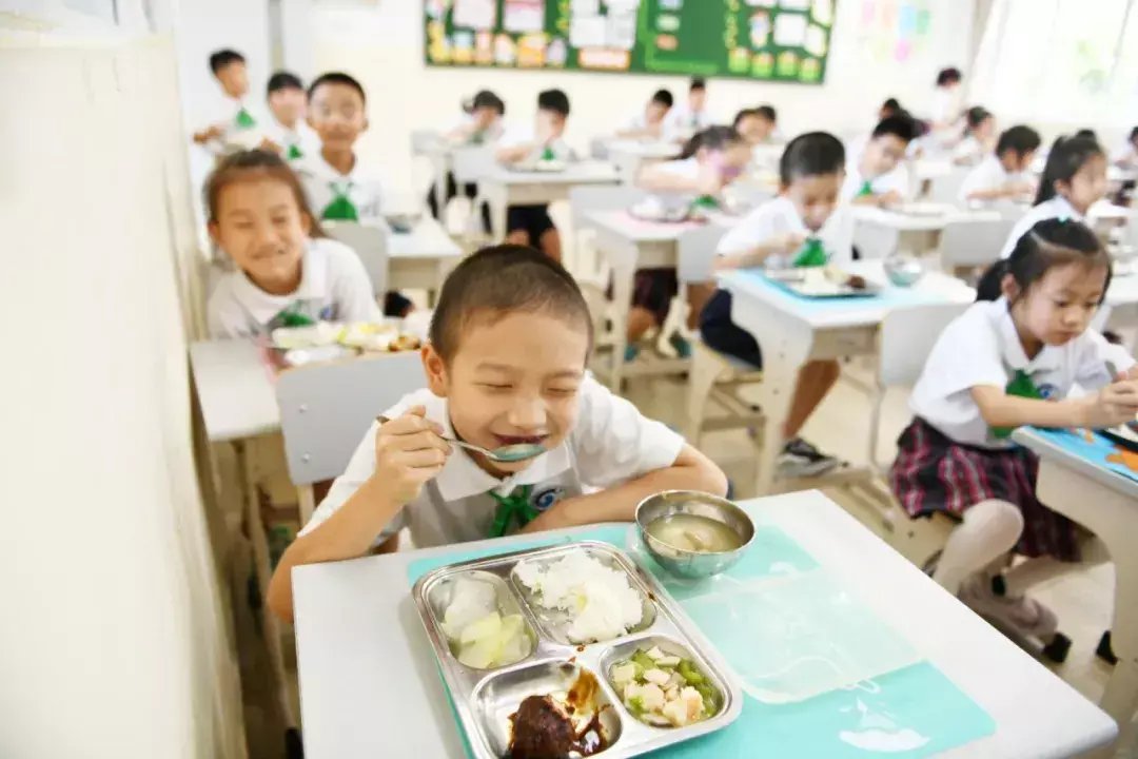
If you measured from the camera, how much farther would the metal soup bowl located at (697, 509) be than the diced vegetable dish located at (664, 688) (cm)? 22.7 cm
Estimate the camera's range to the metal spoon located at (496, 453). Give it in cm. 98.5 cm
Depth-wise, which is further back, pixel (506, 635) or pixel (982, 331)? pixel (982, 331)
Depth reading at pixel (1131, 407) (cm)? 133.1 cm
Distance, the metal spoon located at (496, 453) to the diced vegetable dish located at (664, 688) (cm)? 29.1 cm
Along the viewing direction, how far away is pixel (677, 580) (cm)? 93.7 cm
